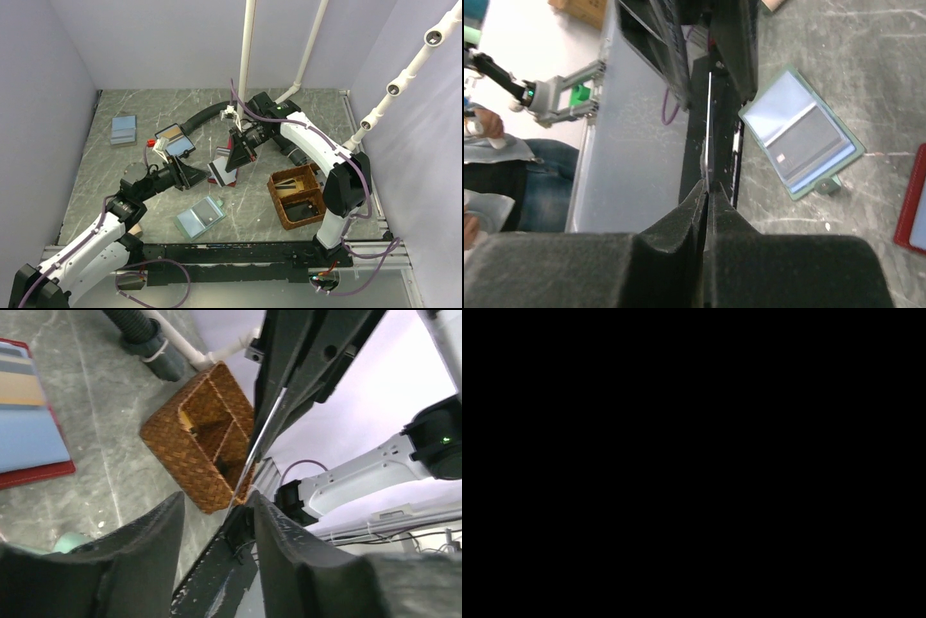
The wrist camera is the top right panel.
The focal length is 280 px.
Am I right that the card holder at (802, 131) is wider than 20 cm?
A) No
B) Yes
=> A
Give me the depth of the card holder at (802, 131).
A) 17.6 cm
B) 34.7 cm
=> B
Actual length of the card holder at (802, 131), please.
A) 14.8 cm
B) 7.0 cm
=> A
